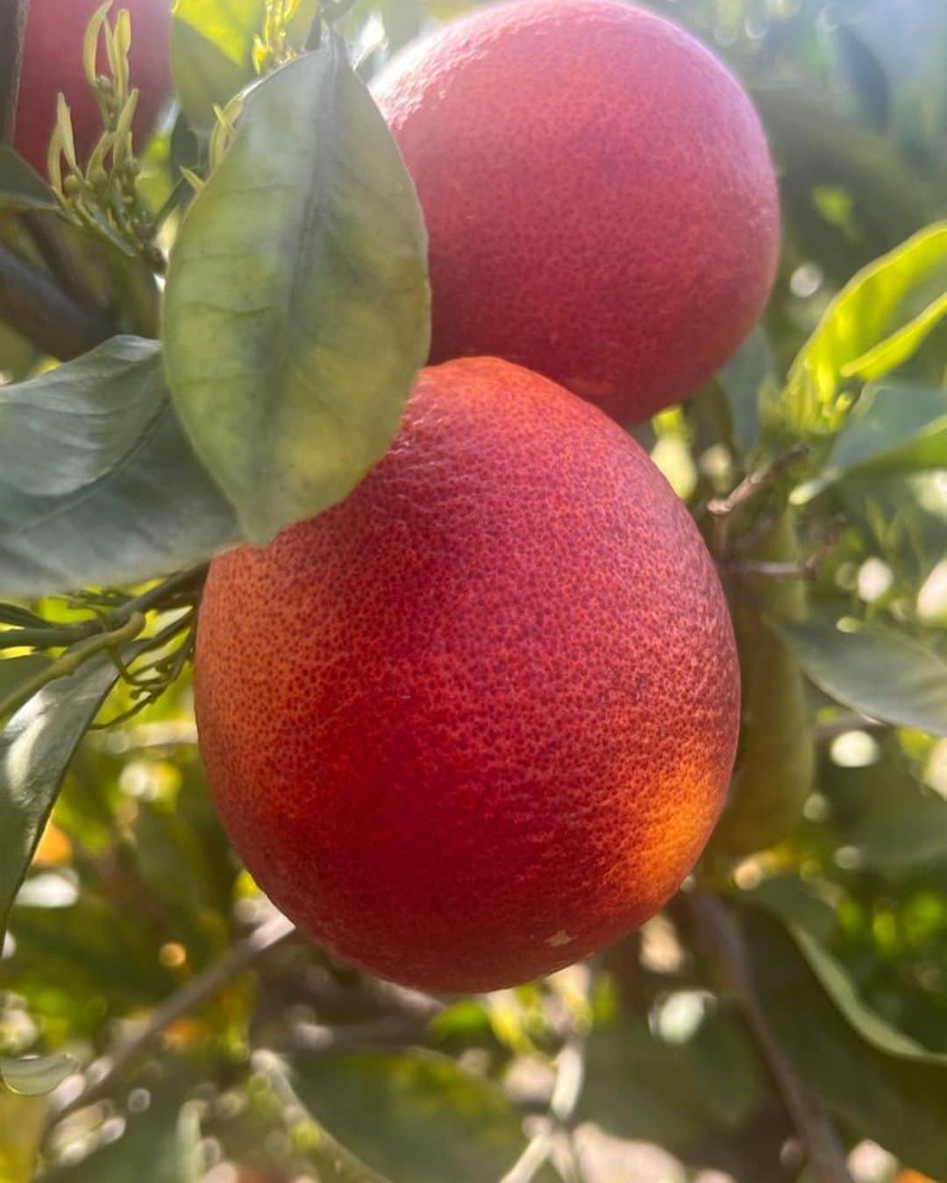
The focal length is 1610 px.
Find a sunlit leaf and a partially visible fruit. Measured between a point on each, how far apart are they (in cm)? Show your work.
Sunlit leaf: pixel (300, 297), depth ~ 18.0 cm
Partially visible fruit: pixel (475, 690), depth ~ 19.8 cm
Gap across the image ~ 4.9 cm
Depth gap = 19.8 - 18.0 = 1.8 cm
Distance = sqrt(gap across the image**2 + depth gap**2) = sqrt(4.9**2 + 1.8**2) = 5.2 cm
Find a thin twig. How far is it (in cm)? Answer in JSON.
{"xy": [183, 1006], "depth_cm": 34.2}
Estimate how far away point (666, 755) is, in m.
0.210
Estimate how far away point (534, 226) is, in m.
0.233
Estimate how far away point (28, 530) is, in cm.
17.6
